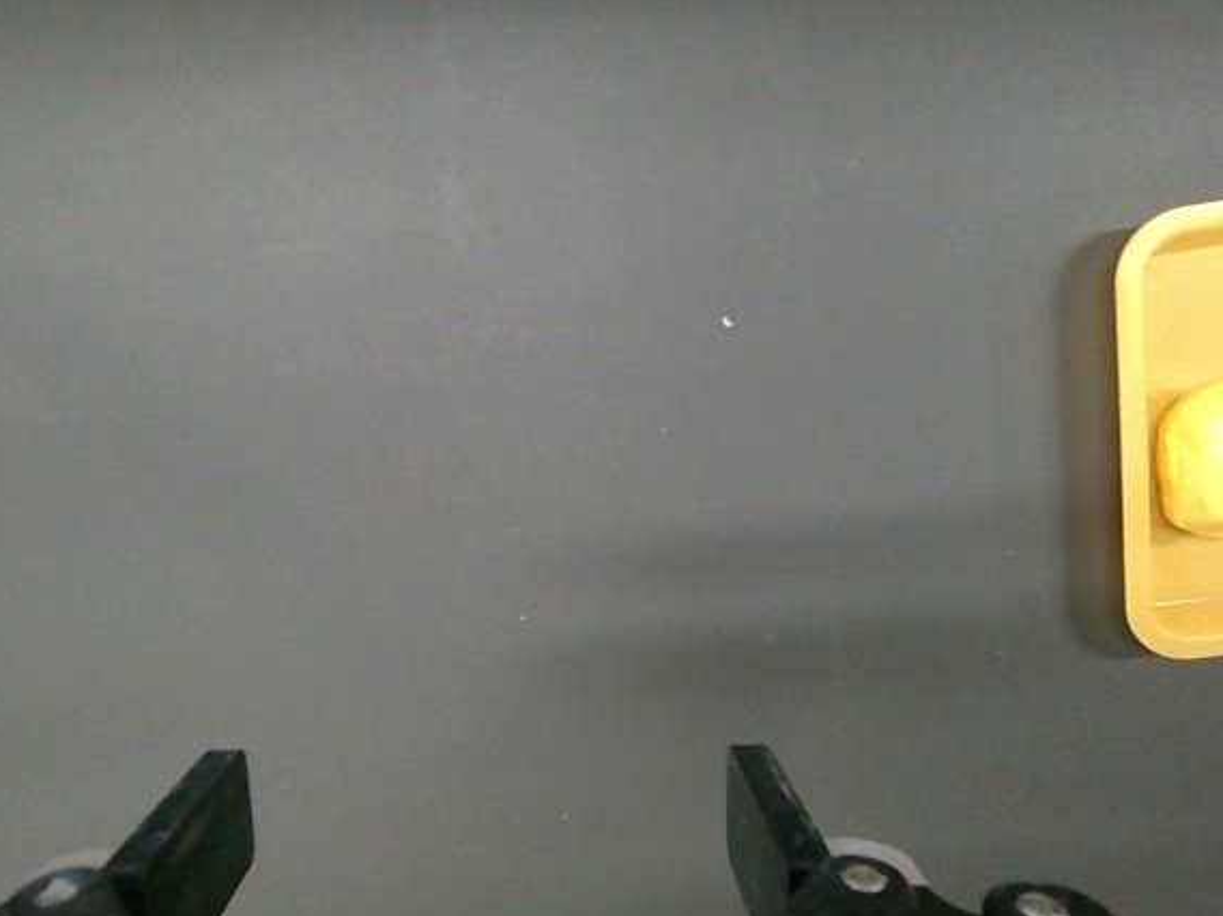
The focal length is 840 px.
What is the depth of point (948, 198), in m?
0.484
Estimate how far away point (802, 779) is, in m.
0.552
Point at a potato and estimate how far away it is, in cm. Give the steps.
Position in the image: (1191, 459)
Endpoints: (1190, 392), (1190, 534)
Apparent span = 534 - 392 = 142 px
True span ~ 8.2 cm
Distance = focal length * true span / apparent span = 840 * 8.2 / 142 = 48.5 cm
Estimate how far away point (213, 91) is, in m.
0.497
